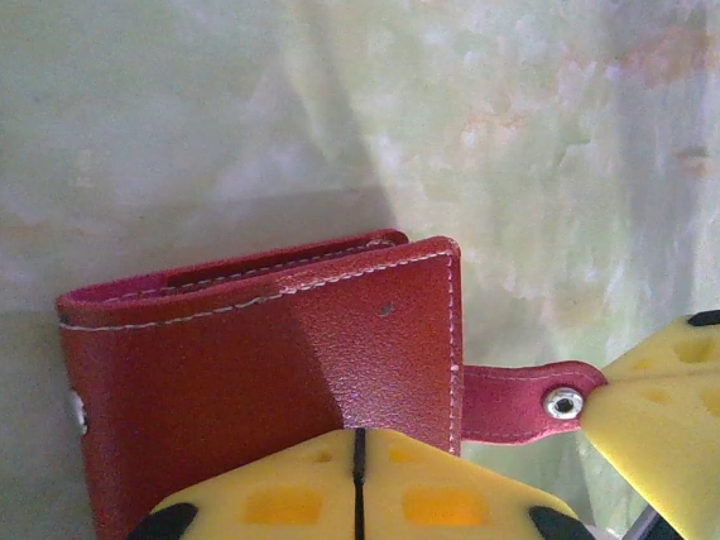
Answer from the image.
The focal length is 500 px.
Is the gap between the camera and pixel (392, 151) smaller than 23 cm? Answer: yep
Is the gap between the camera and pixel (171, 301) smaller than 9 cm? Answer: yep
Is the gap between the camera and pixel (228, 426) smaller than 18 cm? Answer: yep
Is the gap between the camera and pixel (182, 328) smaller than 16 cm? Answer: yep
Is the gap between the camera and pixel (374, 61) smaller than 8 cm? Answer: nope
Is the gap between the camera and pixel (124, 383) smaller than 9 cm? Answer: yep
